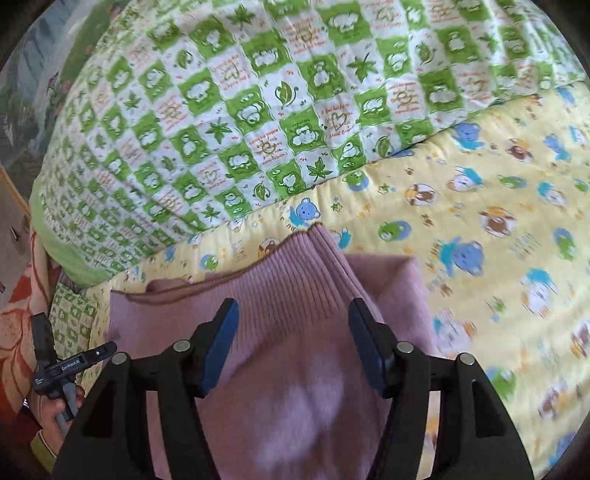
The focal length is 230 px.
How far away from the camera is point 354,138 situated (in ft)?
0.716

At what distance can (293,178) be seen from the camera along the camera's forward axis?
266 mm

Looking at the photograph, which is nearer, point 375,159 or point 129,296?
point 375,159

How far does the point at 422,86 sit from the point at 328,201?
16.8cm

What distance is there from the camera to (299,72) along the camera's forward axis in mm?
176

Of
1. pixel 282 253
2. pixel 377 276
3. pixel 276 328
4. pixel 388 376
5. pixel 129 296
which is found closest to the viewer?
pixel 388 376

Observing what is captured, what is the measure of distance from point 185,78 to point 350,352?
0.967 ft

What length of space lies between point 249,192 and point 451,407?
29.0 centimetres

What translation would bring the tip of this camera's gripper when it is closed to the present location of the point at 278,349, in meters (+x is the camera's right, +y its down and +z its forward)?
(-0.011, 0.043, 0.030)

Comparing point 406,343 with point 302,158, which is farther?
point 302,158

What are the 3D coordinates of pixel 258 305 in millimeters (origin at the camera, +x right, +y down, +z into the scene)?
(-30, 54, 194)

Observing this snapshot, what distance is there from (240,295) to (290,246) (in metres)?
0.068

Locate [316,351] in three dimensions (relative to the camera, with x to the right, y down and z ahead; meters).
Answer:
(0.016, 0.072, 0.141)

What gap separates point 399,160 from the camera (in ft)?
0.675

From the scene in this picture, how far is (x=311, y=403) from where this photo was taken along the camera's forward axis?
12.1 cm

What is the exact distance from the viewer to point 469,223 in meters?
0.142

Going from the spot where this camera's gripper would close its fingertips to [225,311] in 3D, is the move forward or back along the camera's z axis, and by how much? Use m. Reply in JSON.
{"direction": "back", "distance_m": 0.027}

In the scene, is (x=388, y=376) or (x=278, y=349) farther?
(x=278, y=349)

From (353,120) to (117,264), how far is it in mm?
584

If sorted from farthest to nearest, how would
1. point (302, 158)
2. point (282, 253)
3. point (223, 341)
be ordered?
point (302, 158) → point (282, 253) → point (223, 341)

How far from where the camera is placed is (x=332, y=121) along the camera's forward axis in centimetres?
20.7

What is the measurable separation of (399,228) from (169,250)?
0.346 m

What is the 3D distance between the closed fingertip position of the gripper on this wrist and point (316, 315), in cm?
3.6

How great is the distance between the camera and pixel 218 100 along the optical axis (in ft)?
0.646

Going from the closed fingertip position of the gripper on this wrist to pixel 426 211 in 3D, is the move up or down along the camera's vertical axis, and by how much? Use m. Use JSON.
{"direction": "up", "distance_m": 0.066}

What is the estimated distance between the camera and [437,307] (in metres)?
0.127

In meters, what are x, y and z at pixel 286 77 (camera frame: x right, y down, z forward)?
(-0.006, -0.165, 0.181)
